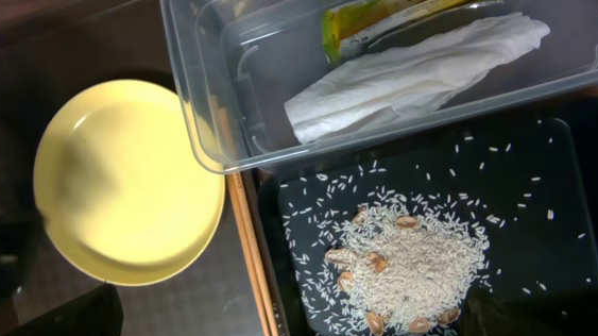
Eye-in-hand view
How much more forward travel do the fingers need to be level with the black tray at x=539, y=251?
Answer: 6.6 in
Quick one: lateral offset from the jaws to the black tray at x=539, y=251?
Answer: right by 8.2 in
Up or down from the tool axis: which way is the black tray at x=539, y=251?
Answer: down
